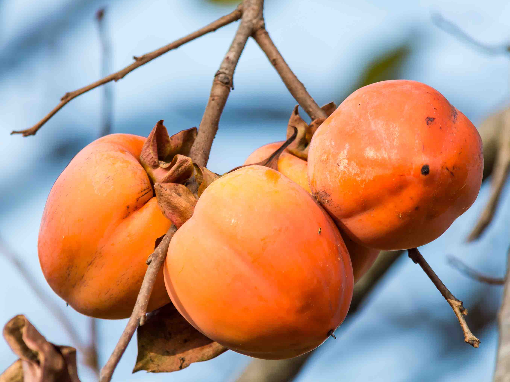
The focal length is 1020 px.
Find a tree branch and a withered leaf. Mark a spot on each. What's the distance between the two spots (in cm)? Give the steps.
Tree branch: pixel (132, 66), depth ~ 43.1 cm
Withered leaf: pixel (172, 342), depth ~ 39.0 cm
Gap in the image plane ~ 11.2 cm
Depth gap = 43.1 - 39.0 = 4.1 cm
Total distance = sqrt(gap in the image plane**2 + depth gap**2) = sqrt(11.2**2 + 4.1**2) = 11.9 cm
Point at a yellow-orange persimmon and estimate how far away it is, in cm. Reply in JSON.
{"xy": [260, 267], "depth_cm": 34.0}
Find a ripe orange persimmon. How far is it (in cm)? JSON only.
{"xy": [107, 223], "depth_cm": 38.2}
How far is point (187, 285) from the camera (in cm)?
34.8
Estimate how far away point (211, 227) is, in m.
0.35
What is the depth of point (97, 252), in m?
0.38
